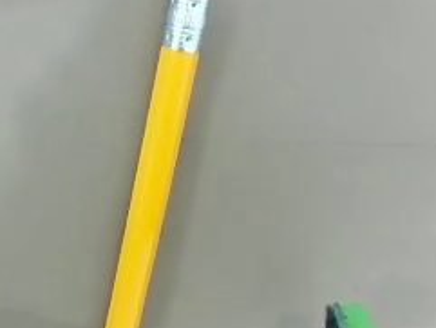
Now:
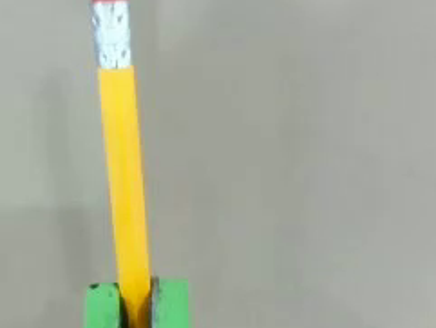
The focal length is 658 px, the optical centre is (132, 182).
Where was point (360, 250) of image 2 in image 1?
[220, 253]
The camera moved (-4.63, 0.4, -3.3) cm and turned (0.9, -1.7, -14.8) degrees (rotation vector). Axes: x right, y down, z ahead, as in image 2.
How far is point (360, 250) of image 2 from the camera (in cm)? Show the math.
Match in image 1: (220, 253)
Lens distortion: too large to triangulate
Depth by eye: about 18.0 cm
